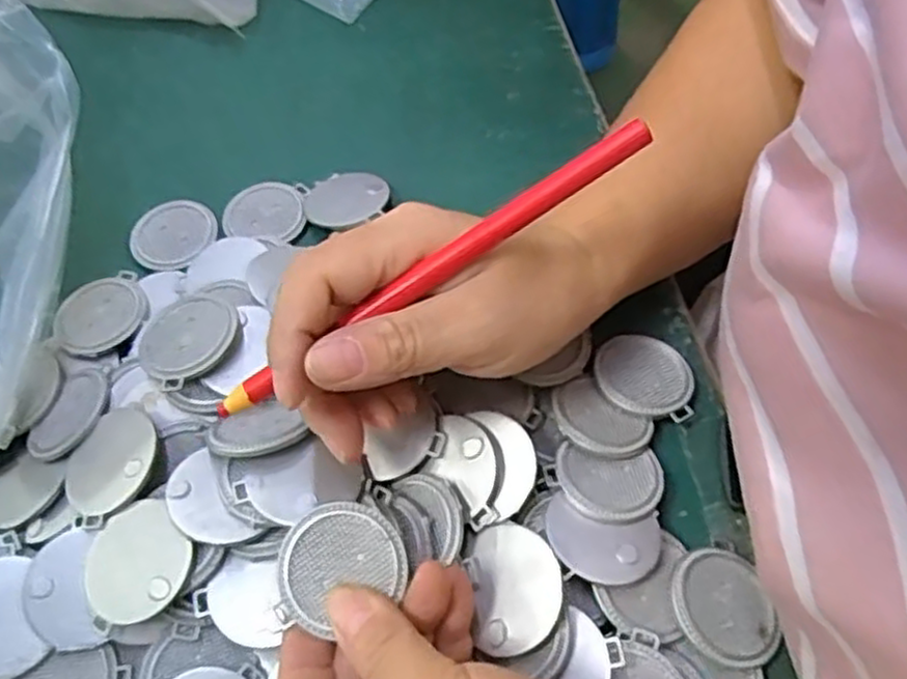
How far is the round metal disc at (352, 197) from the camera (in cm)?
37.3
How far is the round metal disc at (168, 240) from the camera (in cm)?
36.9
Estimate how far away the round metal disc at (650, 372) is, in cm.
31.8
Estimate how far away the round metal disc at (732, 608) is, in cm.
27.0
